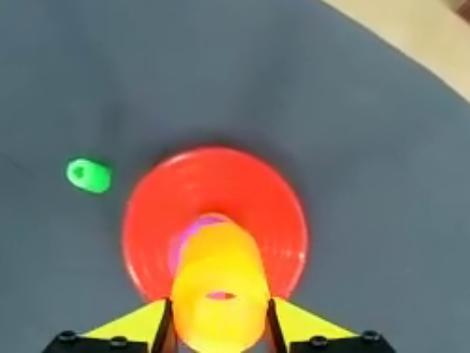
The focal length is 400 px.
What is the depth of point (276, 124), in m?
0.396
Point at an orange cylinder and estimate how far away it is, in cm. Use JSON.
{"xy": [221, 296], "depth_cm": 12.4}
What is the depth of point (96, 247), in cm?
37.2
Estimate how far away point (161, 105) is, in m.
0.396
